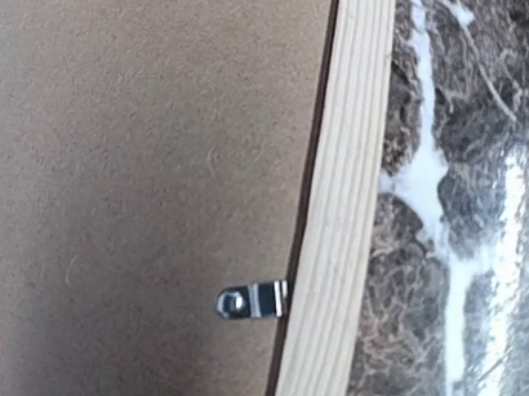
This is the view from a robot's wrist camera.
estimated 3D distance, the metal clip at (252, 299) to the tan rail at (342, 183) (inches) = 1.4
est. length of the metal clip (inches) = 0.7
the metal clip depth value (inches) = 4.0
